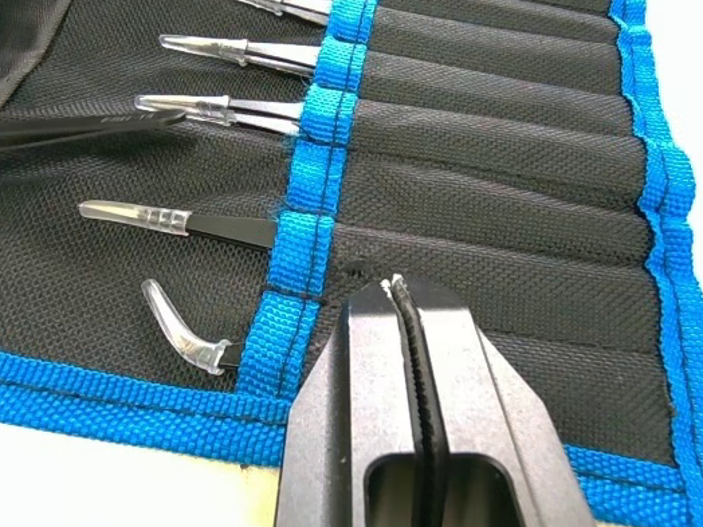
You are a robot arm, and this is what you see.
the spot at (165, 439)/the spot at (54, 86) closer to camera:
The spot at (165, 439).
the spot at (184, 7) z distance from camera:
0.130 meters.
farthest of the spot at (592, 101) and the spot at (177, 224):
The spot at (592, 101).
the spot at (65, 172) camera depth:
0.107 meters.
depth reading for the spot at (411, 282):
0.096 meters.
distance the spot at (592, 101) to the spot at (177, 224):
0.101 meters.
the spot at (165, 439) distance from the spot at (411, 282):
0.050 meters.
